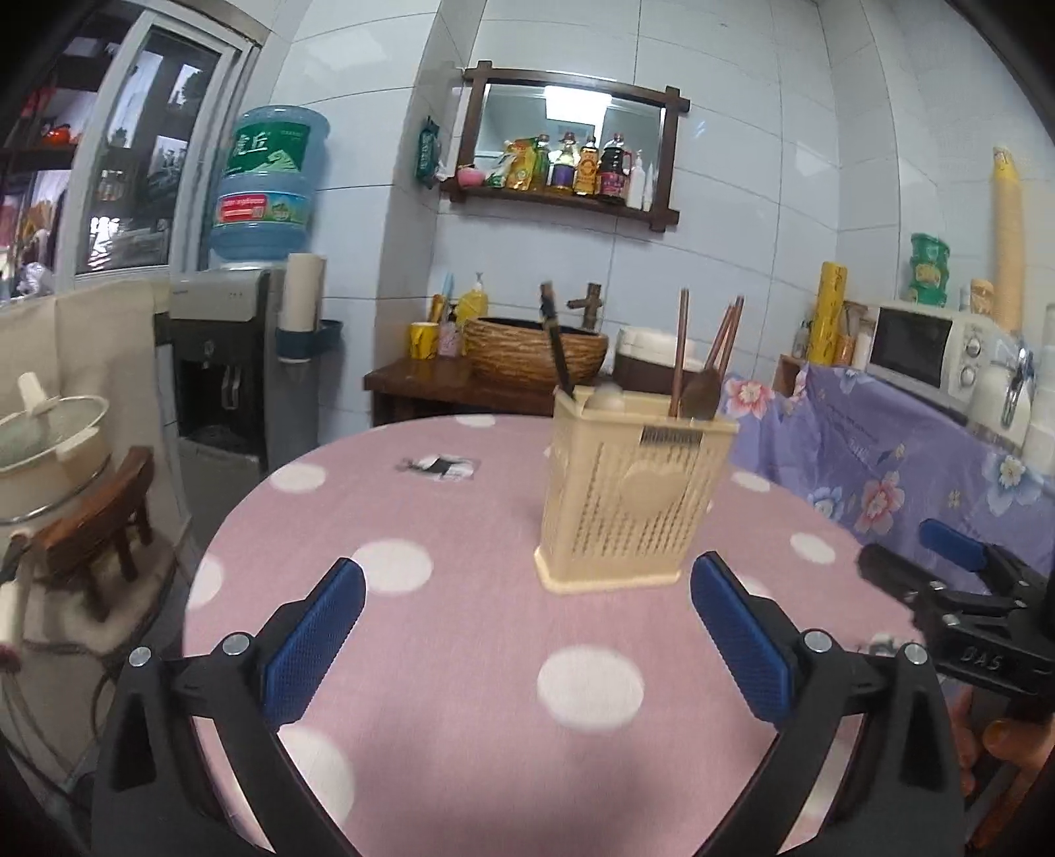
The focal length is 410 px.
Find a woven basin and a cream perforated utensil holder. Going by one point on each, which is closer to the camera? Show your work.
Woven basin: at (507, 349), depth ≈ 92.1 cm
Cream perforated utensil holder: at (632, 477), depth ≈ 28.7 cm
Compare the depths: 28.7 < 92.1
Closer to the camera: cream perforated utensil holder
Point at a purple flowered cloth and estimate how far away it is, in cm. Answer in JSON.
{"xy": [841, 465], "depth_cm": 85.9}
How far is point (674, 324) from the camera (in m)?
1.278
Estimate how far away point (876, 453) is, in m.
0.721
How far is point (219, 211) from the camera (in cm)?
60.0
